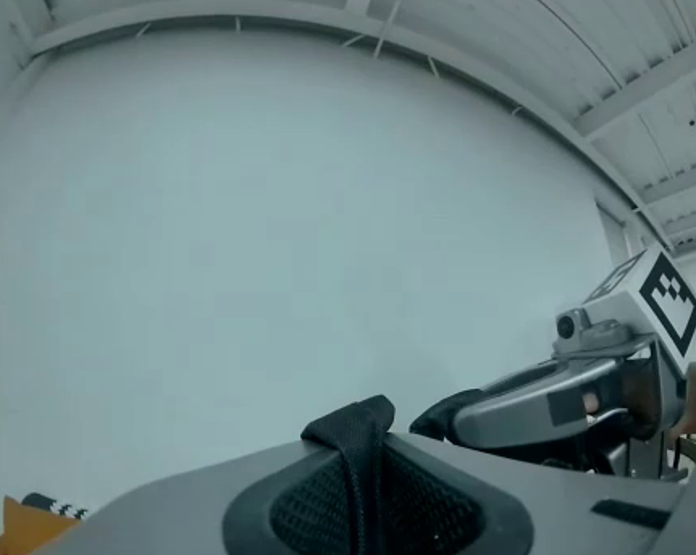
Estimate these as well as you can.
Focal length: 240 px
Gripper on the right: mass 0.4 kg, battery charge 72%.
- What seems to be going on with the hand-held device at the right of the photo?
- someone seems to be holding or moving it
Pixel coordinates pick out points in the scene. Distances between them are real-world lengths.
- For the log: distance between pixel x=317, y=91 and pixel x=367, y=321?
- around 1110 millimeters
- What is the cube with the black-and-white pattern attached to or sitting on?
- the gripper device on the right
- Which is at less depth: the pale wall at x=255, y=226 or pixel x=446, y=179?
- the pale wall at x=255, y=226
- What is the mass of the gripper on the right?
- 0.4 kg
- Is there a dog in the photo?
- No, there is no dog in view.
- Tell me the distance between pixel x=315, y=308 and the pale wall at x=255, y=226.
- around 342 millimeters
